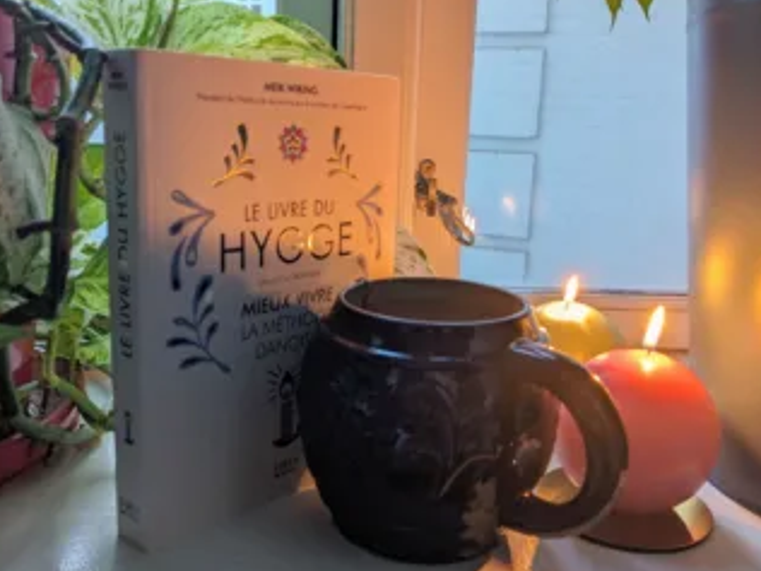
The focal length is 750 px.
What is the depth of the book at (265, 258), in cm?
33.3
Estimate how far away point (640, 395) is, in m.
0.303
